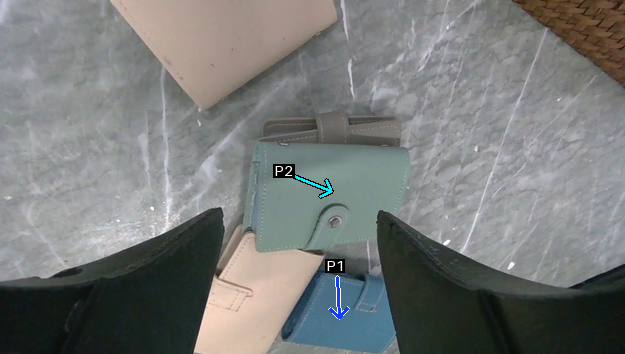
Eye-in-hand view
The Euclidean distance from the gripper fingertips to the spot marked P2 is 63 millimetres.
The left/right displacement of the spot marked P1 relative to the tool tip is 30 millimetres right.
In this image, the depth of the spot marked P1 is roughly 271 millimetres.
